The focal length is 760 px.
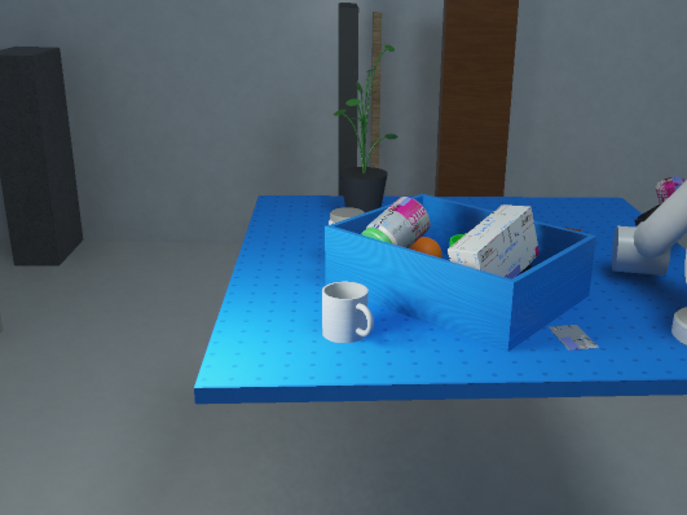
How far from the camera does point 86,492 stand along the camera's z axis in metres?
2.314

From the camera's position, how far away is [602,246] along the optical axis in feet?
5.475

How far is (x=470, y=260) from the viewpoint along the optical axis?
124.6cm

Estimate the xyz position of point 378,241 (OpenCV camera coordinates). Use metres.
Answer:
(0.062, -0.028, 1.339)

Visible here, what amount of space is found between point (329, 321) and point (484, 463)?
4.505 feet

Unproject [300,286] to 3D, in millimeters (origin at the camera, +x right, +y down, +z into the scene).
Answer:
(-79, 55, 1456)

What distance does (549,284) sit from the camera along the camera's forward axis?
126.4 cm

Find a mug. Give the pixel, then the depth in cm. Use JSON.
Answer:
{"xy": [346, 313], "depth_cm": 122.0}

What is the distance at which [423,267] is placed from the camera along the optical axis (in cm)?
127.9

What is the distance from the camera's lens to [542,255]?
1448 mm

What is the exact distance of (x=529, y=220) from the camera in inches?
52.71

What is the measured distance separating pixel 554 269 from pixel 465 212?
32.1 centimetres

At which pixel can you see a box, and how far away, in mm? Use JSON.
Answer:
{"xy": [500, 242], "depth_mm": 1275}

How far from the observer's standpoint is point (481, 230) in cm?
130.0

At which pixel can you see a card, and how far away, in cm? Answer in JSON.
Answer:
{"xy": [572, 337], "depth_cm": 125.2}

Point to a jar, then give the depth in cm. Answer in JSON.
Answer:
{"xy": [400, 223], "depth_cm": 135.9}

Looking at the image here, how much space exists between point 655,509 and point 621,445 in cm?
31.8

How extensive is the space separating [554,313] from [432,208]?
1.300 ft
